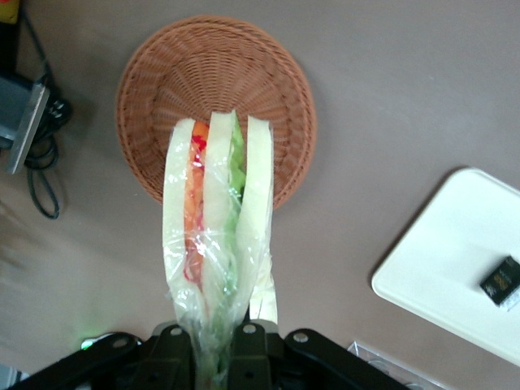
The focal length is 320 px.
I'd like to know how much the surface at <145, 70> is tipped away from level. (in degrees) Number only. 66
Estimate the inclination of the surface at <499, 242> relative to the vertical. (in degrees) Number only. 90
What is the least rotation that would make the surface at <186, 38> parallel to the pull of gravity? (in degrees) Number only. 30
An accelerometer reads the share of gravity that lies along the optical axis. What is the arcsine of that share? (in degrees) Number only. 69
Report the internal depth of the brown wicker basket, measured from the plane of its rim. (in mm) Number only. 48
